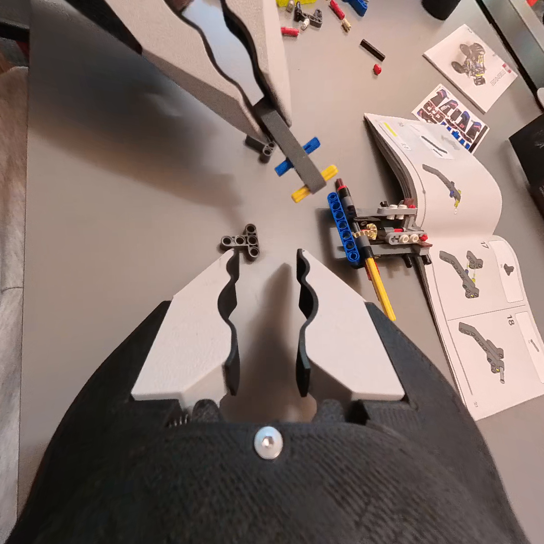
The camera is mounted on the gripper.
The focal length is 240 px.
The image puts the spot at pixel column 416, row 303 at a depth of 18.5 cm.
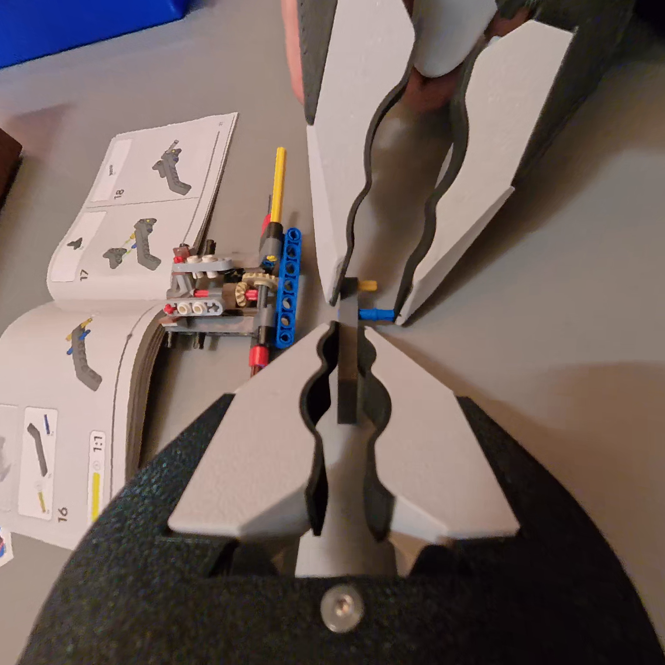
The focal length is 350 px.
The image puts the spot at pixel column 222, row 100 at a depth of 26.1 cm.
